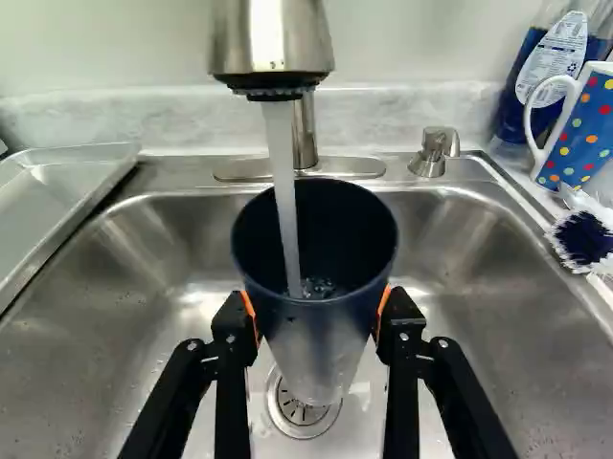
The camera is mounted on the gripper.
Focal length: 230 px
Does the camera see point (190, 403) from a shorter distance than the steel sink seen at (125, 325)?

yes

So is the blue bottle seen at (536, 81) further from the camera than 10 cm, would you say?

yes

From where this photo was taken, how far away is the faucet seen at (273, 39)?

6.9 cm or so.

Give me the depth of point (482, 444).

The depth is 7.5 cm.

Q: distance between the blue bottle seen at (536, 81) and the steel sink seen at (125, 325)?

Approximately 61.0 cm.

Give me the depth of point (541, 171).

I'd say 28.7 cm.

